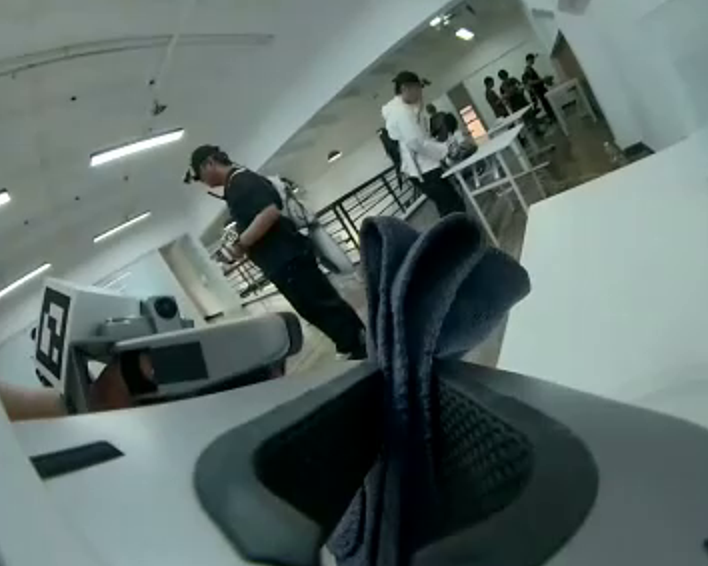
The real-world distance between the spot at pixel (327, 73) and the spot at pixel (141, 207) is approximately 4.8m.
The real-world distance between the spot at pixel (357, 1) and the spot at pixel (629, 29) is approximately 2.8m.
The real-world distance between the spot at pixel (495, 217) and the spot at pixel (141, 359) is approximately 3.3m.
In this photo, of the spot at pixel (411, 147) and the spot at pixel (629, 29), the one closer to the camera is the spot at pixel (629, 29).
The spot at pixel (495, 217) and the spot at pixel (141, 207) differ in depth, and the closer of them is the spot at pixel (495, 217).
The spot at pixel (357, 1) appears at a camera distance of 2.4m.
